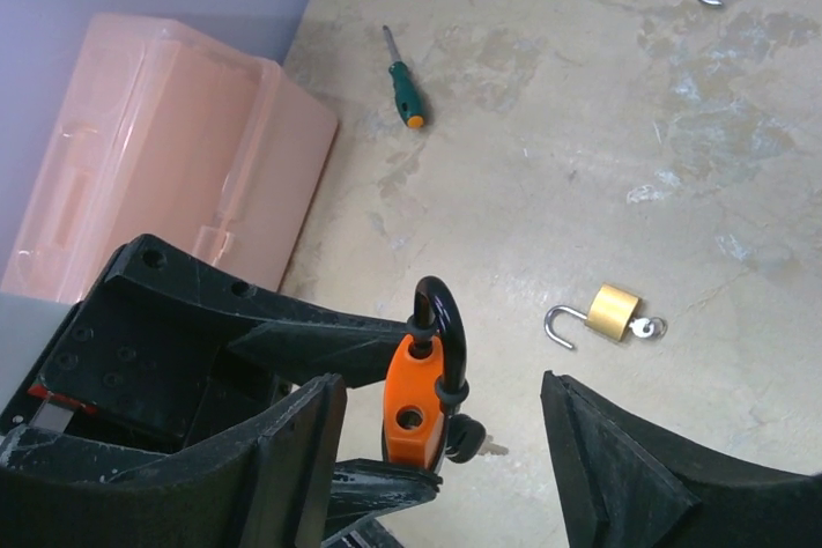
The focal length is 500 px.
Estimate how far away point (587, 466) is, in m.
0.100
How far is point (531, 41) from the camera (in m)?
0.477
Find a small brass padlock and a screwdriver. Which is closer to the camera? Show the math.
Small brass padlock: at (609, 319), depth: about 38.1 cm
Screwdriver: at (406, 91), depth: about 52.2 cm
Compare the depths: 38.1 < 52.2
Closer: small brass padlock
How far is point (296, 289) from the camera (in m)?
0.600
